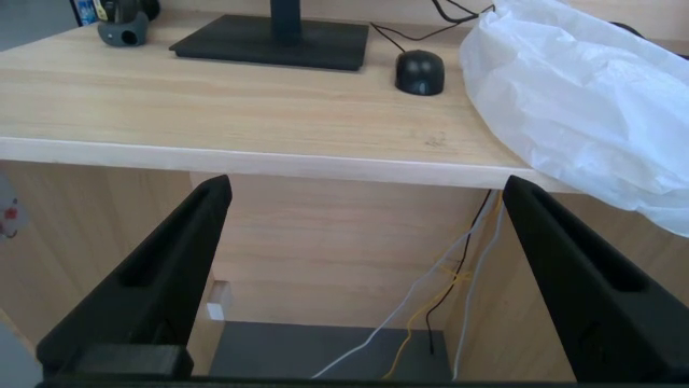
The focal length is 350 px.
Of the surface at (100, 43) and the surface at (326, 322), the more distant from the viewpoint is the surface at (326, 322).
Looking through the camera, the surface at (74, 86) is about 0.343 m away.
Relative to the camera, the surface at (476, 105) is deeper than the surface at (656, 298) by 0.225 m.
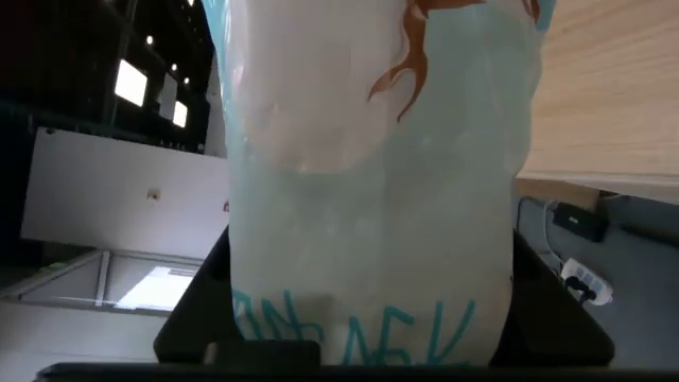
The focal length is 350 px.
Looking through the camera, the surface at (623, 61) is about 0.264 m away.
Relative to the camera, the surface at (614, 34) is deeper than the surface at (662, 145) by 0.043 m.
